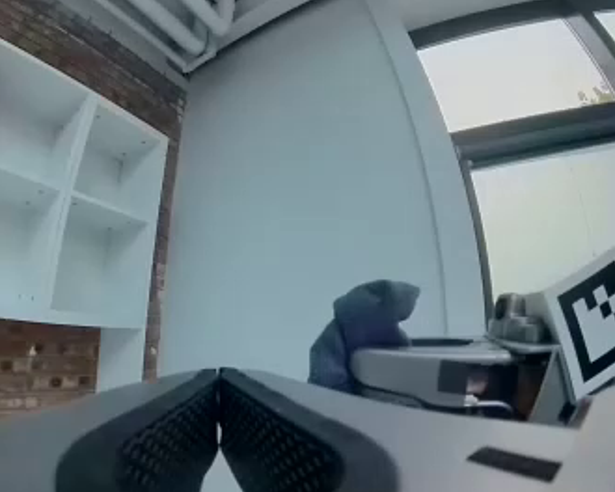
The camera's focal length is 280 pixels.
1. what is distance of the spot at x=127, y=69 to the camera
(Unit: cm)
Approx. 101.2 centimetres
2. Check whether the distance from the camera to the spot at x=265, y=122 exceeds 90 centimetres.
Yes
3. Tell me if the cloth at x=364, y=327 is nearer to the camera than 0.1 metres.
No
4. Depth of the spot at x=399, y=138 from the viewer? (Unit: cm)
Approx. 90.8 centimetres
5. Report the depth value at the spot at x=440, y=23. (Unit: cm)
Approx. 123.1 centimetres
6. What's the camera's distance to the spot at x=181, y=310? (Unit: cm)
Approx. 106.8 centimetres
